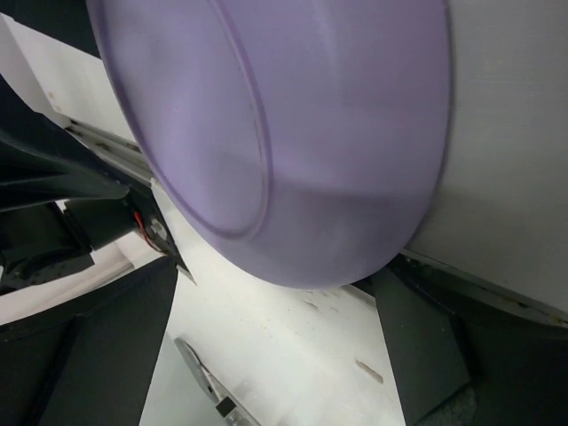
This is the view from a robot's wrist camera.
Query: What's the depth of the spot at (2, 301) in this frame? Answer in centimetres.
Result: 61.7 cm
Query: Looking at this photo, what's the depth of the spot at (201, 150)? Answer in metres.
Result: 0.139 m
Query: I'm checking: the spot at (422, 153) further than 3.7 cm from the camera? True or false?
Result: true
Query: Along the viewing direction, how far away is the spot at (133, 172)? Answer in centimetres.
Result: 35.5 cm
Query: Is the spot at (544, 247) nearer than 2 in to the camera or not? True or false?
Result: false
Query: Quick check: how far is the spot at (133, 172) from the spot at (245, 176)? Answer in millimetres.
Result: 274 mm
